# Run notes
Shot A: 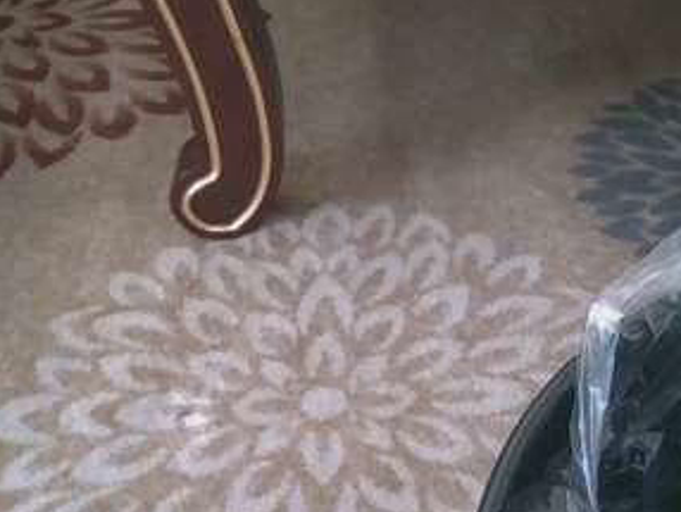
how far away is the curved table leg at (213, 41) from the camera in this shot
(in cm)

69.5

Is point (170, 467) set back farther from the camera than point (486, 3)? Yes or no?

No.

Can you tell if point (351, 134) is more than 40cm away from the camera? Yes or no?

Yes.

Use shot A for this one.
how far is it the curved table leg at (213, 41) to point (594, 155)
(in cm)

37.3

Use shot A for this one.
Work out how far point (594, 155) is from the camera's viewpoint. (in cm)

87.3

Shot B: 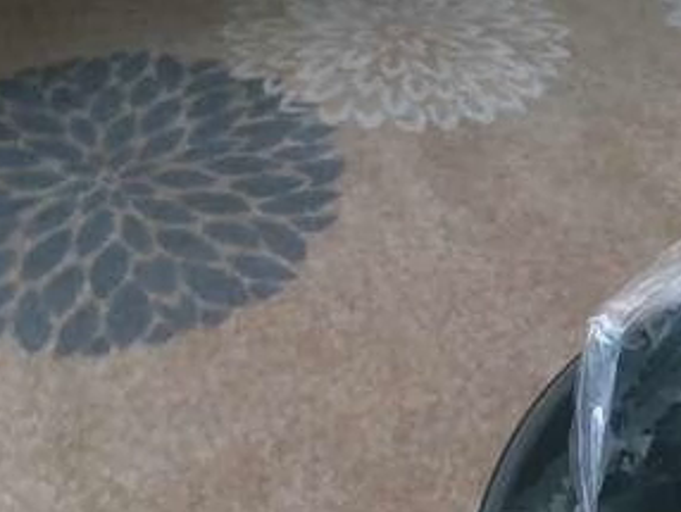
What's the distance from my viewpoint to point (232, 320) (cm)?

67.2

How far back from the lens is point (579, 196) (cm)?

76.9

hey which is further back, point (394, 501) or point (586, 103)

point (586, 103)

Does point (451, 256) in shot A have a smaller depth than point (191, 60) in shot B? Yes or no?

Yes.

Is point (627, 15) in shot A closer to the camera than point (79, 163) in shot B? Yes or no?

No.

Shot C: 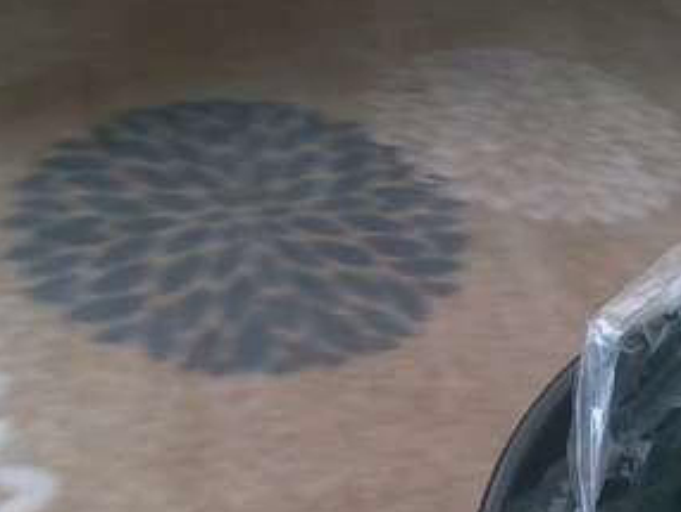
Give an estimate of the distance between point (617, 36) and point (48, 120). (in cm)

67.4

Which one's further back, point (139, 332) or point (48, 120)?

point (48, 120)

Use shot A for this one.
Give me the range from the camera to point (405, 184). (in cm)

84.8

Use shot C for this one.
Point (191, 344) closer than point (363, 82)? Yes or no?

Yes.

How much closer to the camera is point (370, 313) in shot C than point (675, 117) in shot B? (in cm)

12.6

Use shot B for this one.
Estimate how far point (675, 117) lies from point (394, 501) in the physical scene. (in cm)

48.3

